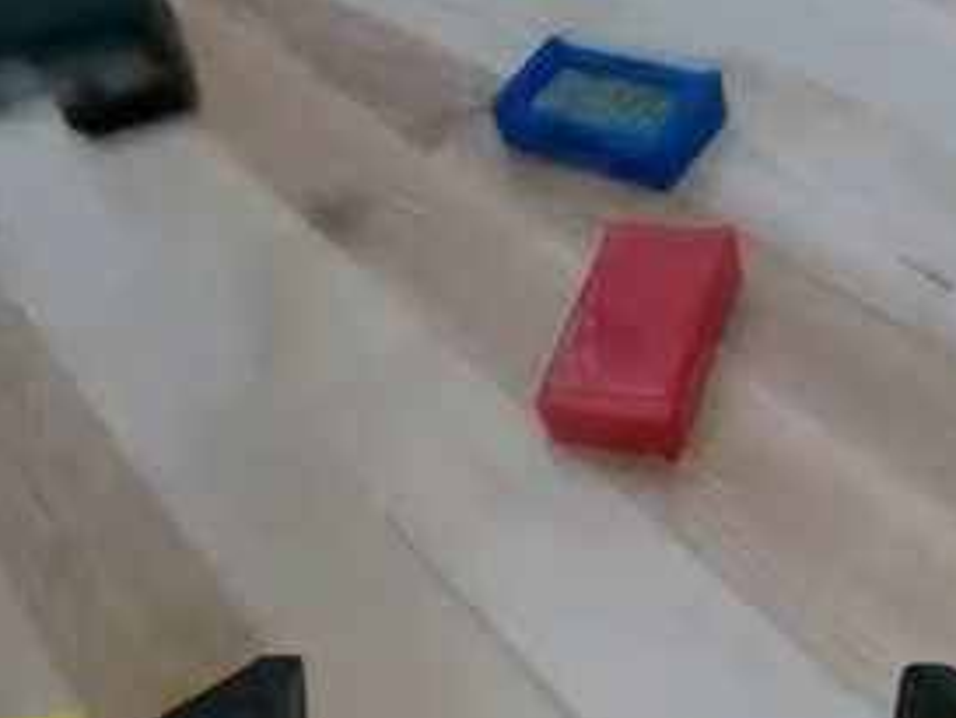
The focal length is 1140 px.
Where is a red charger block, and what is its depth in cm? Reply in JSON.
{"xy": [618, 397], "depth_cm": 26.8}
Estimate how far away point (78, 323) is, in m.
0.370
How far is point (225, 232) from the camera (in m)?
0.373
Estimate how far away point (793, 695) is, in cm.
23.4
